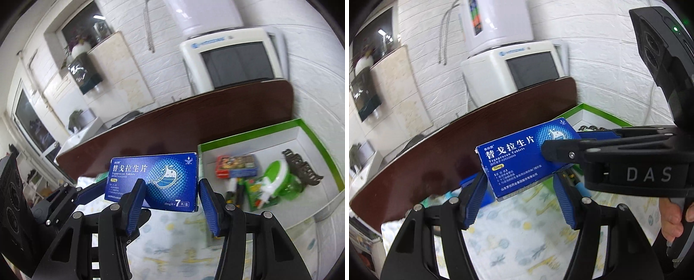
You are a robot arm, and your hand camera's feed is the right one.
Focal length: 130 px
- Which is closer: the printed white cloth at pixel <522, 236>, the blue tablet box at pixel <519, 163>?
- I'd say the blue tablet box.
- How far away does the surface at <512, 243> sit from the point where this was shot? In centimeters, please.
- Maybe 18.7 centimeters.
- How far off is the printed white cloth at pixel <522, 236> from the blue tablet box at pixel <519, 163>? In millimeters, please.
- About 175 millimeters.
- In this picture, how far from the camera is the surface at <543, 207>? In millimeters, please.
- Maybe 236 millimeters.
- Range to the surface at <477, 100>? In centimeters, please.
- That's 53.6 centimeters.
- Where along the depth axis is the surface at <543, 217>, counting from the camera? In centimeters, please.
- Close to 22.1 centimeters.
